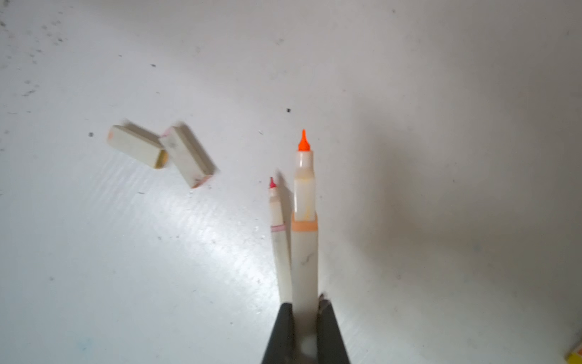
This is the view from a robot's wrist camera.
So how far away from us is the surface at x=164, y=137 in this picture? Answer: 15.5 cm
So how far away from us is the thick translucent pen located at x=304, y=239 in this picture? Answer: 8.0 cm
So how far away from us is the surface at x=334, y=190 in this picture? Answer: 14.9 cm
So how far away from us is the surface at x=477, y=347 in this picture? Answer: 14.1 cm
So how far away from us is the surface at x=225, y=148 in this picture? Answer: 15.8 cm
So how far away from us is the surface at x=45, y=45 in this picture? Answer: 17.4 cm
